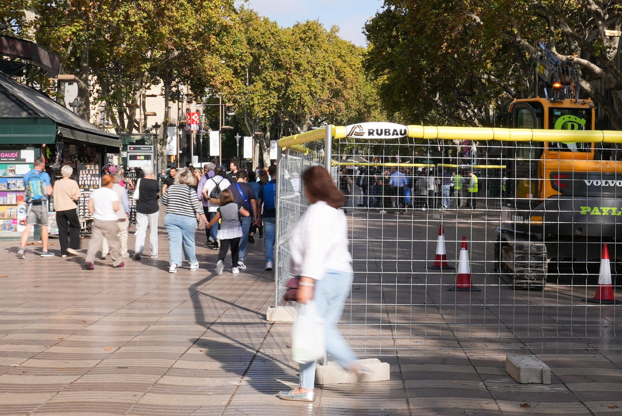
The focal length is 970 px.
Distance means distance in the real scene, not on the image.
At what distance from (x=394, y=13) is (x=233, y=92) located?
15276 mm

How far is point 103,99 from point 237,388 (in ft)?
120

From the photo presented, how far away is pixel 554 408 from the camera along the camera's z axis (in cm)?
632

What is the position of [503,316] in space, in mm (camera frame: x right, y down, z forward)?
(1973, 1107, 9942)

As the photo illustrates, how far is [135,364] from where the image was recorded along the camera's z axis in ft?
25.7

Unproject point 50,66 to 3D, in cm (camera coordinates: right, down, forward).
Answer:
(-675, -367, 2537)

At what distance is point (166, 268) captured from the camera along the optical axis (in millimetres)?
16264

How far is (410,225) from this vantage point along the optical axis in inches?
292

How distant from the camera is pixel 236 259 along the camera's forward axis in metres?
15.4

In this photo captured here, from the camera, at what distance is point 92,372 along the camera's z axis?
7.47m

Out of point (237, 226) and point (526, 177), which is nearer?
point (526, 177)

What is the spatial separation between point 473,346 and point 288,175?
2714mm

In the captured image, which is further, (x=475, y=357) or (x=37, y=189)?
(x=37, y=189)

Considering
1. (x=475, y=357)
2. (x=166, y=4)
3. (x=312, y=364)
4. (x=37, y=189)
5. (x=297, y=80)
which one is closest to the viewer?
(x=312, y=364)

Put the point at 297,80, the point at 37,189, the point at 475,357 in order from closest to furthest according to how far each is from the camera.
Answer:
1. the point at 475,357
2. the point at 37,189
3. the point at 297,80

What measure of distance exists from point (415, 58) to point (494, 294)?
28.4 meters

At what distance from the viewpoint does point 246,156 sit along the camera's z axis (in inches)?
1902

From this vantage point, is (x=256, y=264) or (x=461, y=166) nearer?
(x=461, y=166)

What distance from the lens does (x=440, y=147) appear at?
23.6 ft

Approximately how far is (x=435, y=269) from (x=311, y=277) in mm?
7467

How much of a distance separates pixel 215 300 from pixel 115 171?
639 centimetres

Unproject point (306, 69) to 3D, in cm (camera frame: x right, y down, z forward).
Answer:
(-32, -1078, 7508)

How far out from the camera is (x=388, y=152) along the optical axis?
7.31 metres
